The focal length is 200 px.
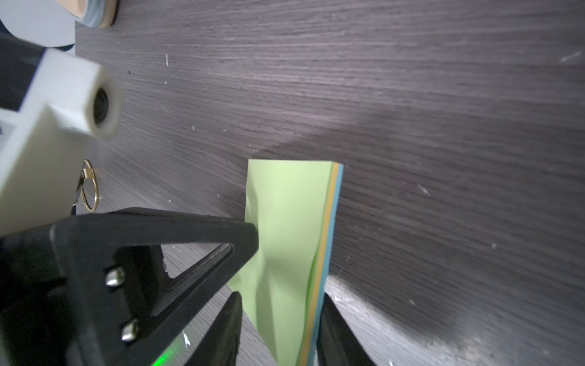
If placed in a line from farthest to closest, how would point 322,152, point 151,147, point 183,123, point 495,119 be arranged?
point 151,147, point 183,123, point 322,152, point 495,119

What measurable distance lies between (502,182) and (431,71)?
0.048 m

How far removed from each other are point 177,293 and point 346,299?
0.086m

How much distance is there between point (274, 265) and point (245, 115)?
3.52 inches

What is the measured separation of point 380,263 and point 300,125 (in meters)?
0.078

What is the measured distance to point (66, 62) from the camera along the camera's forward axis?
8.7cm

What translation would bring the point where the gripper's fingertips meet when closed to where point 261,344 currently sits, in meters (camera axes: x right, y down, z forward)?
(-0.015, 0.054, 0.049)

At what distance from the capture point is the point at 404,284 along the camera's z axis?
0.095m

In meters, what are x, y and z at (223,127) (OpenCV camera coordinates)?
(-0.042, -0.038, 0.147)

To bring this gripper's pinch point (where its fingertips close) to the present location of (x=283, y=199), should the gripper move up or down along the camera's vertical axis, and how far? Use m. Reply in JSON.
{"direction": "up", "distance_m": 0.044}

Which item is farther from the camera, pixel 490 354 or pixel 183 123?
pixel 183 123

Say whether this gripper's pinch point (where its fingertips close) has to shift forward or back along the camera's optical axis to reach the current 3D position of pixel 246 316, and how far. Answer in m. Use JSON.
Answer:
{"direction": "forward", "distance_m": 0.054}

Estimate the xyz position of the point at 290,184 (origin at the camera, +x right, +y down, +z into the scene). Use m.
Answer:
(0.004, 0.000, 0.097)

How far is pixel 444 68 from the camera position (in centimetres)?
8.2

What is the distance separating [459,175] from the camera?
82 mm

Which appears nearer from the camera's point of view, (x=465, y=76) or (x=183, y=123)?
(x=465, y=76)

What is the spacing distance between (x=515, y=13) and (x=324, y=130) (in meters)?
0.075

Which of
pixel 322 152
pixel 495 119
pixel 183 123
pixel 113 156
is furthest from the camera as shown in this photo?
pixel 113 156

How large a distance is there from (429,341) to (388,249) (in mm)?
40

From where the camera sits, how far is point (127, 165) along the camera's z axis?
0.761ft

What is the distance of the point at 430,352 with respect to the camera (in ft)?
0.299

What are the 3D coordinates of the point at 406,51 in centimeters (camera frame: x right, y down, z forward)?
(5.3, -5.3, 8.8)

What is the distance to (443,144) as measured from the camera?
0.274 feet

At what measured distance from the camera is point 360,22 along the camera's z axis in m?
0.096

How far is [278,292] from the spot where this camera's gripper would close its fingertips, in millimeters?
5

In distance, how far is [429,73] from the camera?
8.4 centimetres

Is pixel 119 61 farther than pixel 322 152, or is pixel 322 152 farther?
pixel 119 61
